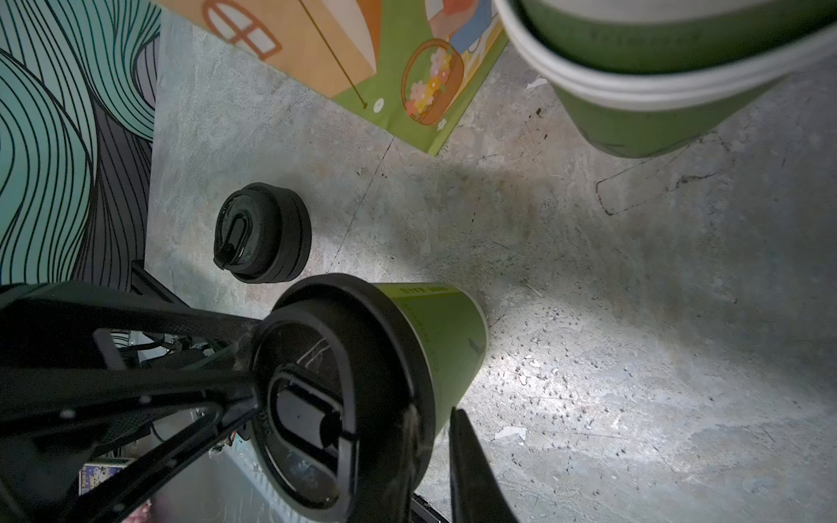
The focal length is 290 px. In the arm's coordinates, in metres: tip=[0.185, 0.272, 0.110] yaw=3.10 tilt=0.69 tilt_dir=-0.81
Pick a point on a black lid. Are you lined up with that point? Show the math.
Black lid: at (321, 407)
Where the gripper would land if lowered vertically: (433, 421)
Offset right in the picture: about -0.033 m
Offset up in the picture: about 0.004 m
Picture right, in the arm's axes = (cos(yaw), sin(yaw)) = (cos(3.10), sin(3.10)) = (-0.999, 0.042)
Picture up, in the arm's axes = (-sin(yaw), cos(yaw)) = (-0.042, -0.999)
Move = offset right * picture right + offset up * picture up = -0.033 * (-0.999, 0.042) + 0.004 * (-0.042, -0.999) = (0.033, -0.005) m
New position = tip + move = (0.185, 0.272) + (0.033, -0.005) = (0.218, 0.267) m
Distance to move = sqrt(0.033^2 + (-0.005)^2) = 0.033 m
Lined up (within 0.02 m)? 0.033 >= 0.02, so no
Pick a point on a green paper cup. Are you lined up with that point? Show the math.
Green paper cup: at (649, 75)
Where the gripper would land if lowered vertically: (433, 421)
Offset right in the picture: about 0.056 m
Offset up in the picture: about 0.088 m
Picture right, in the arm's axes = (cos(yaw), sin(yaw)) = (cos(3.10), sin(3.10)) = (-0.999, 0.042)
Picture up, in the arm's axes = (-sin(yaw), cos(yaw)) = (-0.042, -0.999)
Move = offset right * picture right + offset up * picture up = 0.056 * (-0.999, 0.042) + 0.088 * (-0.042, -0.999) = (-0.060, -0.086) m
New position = tip + move = (0.185, 0.272) + (-0.060, -0.086) = (0.125, 0.186) m
Distance to move = sqrt((-0.060)^2 + (-0.086)^2) = 0.105 m
Lined up (within 0.02 m)? 0.105 >= 0.02, so no
